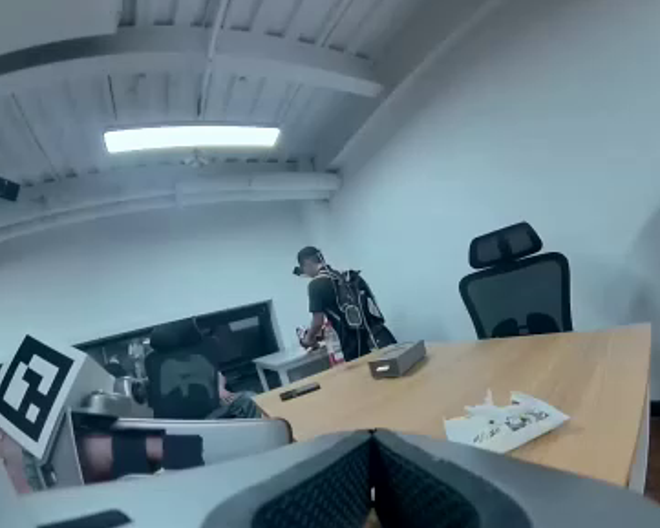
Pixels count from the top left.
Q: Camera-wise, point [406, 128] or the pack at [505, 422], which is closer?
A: the pack at [505, 422]
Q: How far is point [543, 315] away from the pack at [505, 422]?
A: 3.2 ft
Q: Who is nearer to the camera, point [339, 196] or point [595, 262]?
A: point [595, 262]
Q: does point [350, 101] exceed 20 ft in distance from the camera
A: nope
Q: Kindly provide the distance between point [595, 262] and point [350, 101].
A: 8.1 ft
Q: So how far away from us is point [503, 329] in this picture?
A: 3.6 ft
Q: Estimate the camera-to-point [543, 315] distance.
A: 3.3 ft
